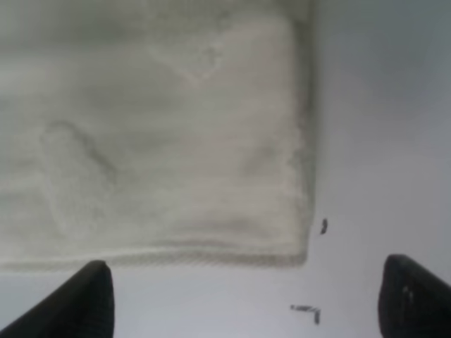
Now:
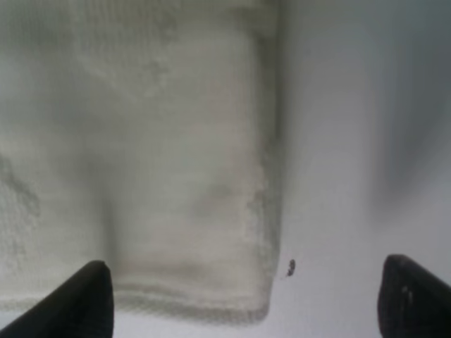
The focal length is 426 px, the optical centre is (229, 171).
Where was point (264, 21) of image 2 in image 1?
[297, 11]
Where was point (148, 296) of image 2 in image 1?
[205, 249]
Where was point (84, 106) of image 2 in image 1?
[153, 89]
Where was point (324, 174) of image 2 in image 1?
[350, 137]
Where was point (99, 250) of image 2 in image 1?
[164, 210]
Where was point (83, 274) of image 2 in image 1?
on the gripper
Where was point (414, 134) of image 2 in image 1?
[424, 99]
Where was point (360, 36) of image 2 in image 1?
[375, 19]
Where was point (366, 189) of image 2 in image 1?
[387, 148]
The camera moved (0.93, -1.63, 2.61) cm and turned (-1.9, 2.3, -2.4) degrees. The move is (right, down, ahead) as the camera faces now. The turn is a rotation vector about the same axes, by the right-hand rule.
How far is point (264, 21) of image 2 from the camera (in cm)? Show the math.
Same point in image 1: (297, 11)
Lens distortion: small
Corrected for the turn = (297, 11) rotated by (1.9, -2.3, 2.4) degrees = (287, -2)
Shift in x = 287 - 264 = 23 px
Pixels from centre = 287 - 229 = 58 px
Depth = (focal length * move right - pixels from centre * move ahead) / shift = (426 * 0.93 - 58 * 2.61) / 23 = (396.18 - 151.38) / 23 = 244.8 / 23 = 10.6 cm
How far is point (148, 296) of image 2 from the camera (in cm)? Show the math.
Same point in image 1: (205, 249)
Lens distortion: small
Corrected for the turn = (205, 249) rotated by (1.9, -2.3, 2.4) degrees = (185, 233)
Shift in y = 233 - 296 = -63 px
Pixels from centre = 233 - 171 = 62 px
Depth = (focal length * move down - pixels from centre * move ahead) / shift = (426 * (-1.63) - 62 * 2.61) / (-63) = (-694.38 - 161.82) / (-63) = -856.2 / (-63) = 13.6 cm
